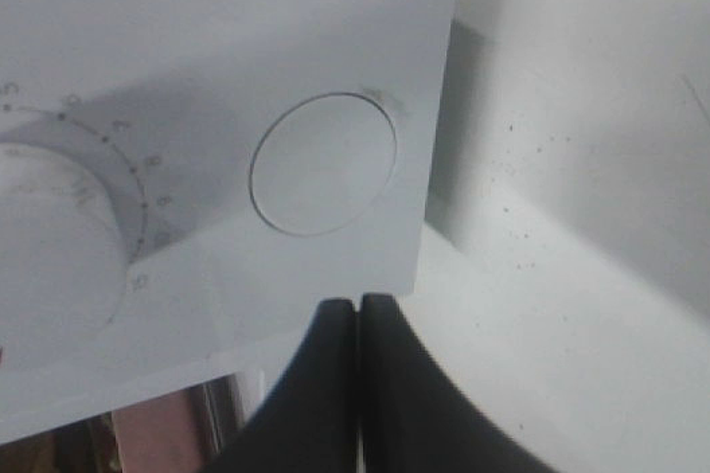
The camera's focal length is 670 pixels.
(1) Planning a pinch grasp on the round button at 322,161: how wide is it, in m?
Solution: 0.036 m.
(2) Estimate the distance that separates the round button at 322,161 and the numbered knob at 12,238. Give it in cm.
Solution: 6.3 cm.
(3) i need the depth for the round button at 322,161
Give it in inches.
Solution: 5.7 in.
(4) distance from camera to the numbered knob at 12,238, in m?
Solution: 0.104 m.
